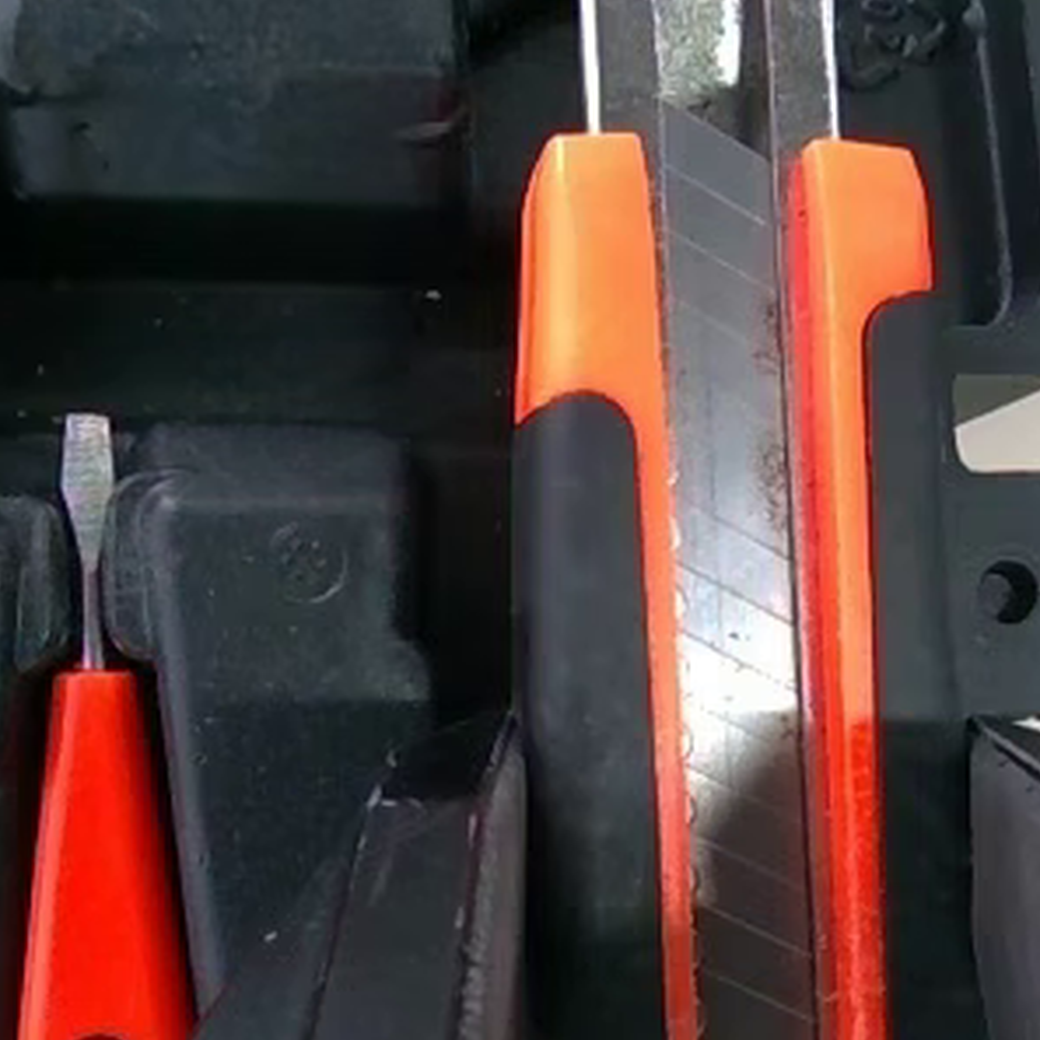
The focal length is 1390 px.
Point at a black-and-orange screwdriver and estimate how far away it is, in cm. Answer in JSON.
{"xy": [110, 982], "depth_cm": 9.5}
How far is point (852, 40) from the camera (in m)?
0.11
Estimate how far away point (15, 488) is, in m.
0.10
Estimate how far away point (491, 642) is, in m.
0.10
